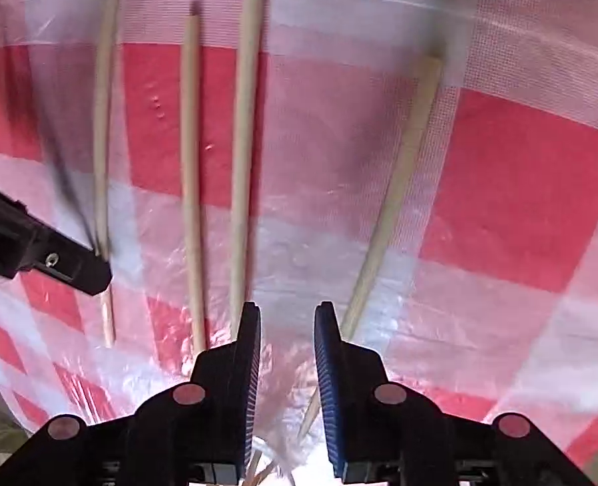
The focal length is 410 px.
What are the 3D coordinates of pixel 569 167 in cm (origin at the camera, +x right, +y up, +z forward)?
(7.3, 1.9, 9.2)

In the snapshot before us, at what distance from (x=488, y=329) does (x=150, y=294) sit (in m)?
0.136

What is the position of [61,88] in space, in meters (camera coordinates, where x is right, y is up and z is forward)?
(-0.090, 0.057, 0.128)

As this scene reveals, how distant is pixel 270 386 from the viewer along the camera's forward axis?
0.586 feet

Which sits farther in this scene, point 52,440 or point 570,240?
point 570,240

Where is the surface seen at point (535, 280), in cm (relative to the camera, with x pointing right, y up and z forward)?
(7.4, -1.3, 11.2)

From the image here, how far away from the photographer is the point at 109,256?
16.7cm

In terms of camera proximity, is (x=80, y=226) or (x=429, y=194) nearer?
(x=429, y=194)

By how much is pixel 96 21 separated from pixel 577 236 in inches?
6.51

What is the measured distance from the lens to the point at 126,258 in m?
0.164

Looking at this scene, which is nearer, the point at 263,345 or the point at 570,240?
the point at 570,240

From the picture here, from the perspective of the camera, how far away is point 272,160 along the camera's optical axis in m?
0.120

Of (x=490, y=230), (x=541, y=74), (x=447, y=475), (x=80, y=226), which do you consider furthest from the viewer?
(x=80, y=226)

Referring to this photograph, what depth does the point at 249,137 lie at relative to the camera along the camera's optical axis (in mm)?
118

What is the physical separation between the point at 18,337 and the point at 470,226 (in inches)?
12.30

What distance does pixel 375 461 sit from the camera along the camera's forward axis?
0.225ft

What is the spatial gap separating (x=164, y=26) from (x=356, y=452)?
0.395 ft

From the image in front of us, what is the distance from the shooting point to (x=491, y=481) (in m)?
0.062

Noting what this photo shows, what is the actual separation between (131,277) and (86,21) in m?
0.108

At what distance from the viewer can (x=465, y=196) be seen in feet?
0.351

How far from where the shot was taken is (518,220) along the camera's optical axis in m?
0.105

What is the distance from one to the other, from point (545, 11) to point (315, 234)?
0.093 m

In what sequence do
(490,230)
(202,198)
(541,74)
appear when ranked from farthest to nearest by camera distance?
(202,198) → (490,230) → (541,74)
